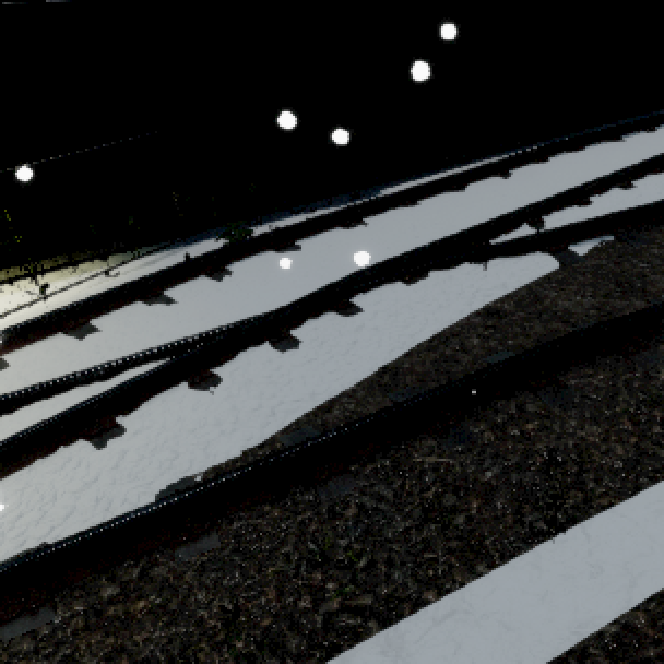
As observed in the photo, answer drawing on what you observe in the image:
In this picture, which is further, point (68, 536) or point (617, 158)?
point (617, 158)

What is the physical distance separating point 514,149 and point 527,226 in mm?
5792

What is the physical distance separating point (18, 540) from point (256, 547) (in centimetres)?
132

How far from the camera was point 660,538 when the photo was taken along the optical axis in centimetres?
316

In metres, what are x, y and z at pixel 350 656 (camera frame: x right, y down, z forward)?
(0.10, 1.35, 3.06)

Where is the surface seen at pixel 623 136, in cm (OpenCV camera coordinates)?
(488, -328, 1086)

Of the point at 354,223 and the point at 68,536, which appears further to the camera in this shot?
the point at 354,223

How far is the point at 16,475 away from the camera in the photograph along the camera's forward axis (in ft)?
14.9

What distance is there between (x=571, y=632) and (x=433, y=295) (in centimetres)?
343

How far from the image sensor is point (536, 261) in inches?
250

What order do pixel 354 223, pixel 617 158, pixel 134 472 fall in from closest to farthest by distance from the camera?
pixel 134 472 → pixel 354 223 → pixel 617 158

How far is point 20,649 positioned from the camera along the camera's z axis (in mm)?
3386

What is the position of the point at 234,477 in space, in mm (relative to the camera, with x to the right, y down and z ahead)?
(-466, 739, 3833)

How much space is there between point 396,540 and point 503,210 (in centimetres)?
516

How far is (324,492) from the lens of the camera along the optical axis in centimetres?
385

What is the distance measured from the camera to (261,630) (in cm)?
323

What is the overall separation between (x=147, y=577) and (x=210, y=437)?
3.69 feet

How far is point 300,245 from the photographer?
7885 millimetres

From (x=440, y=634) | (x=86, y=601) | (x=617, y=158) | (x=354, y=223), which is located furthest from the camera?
(x=617, y=158)

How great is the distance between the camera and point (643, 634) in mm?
2707

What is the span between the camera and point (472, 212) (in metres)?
7.91

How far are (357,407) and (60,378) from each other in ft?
7.41
